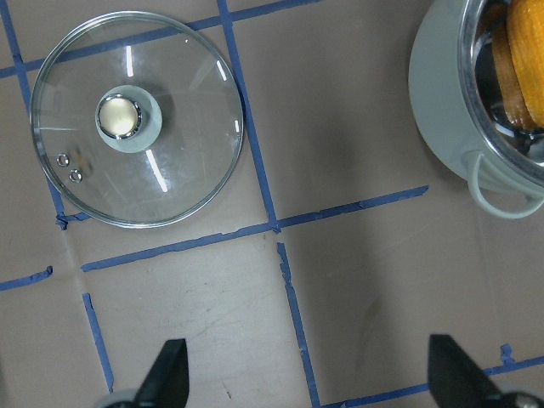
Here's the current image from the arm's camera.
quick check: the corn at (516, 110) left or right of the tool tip right
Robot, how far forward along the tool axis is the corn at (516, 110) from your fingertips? 25 cm
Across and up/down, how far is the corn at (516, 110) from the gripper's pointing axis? right 23 cm / up 13 cm
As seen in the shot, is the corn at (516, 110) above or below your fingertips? above
